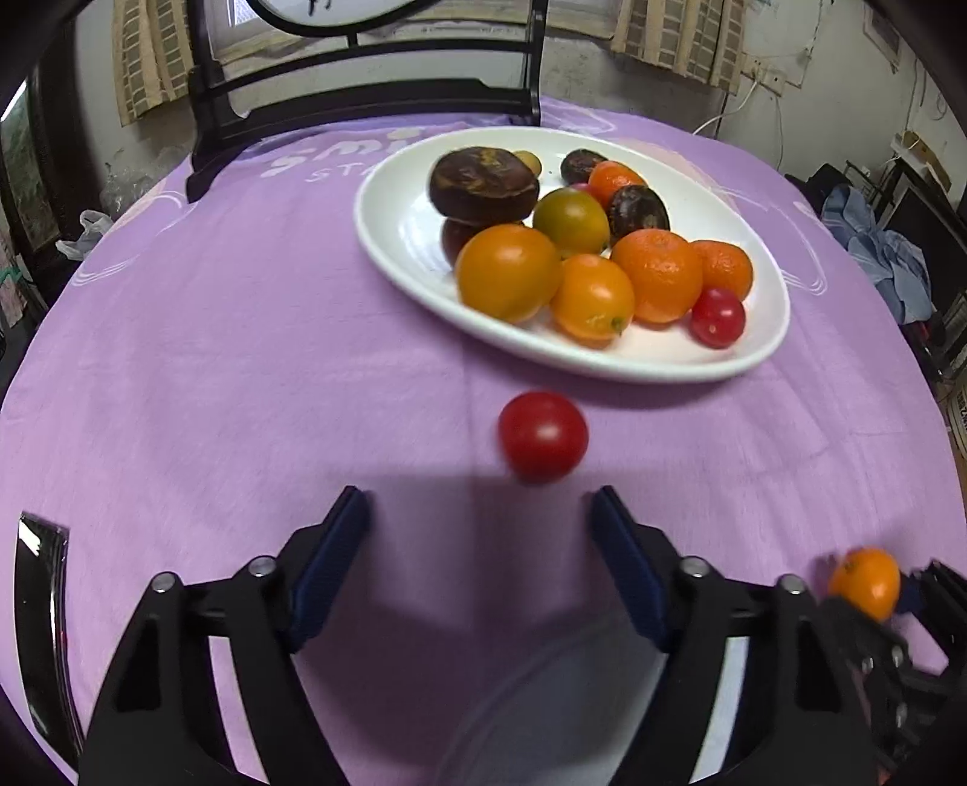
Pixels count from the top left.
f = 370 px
Along the camera's viewing axis, the dark brown round fruit near (x=481, y=187) is 116 mm out.
The width of the small red tomato near (x=542, y=429) is 27 mm.
The depth of the orange near (x=663, y=268) is 137 mm.
In camera coordinates, the white plate has a depth of 184 mm.
